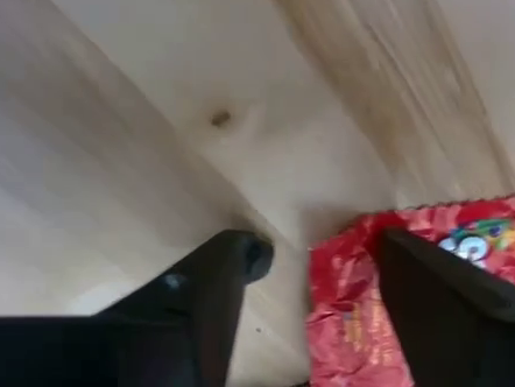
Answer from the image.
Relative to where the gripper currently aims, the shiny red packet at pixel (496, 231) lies 4 cm to the right and 1 cm up.
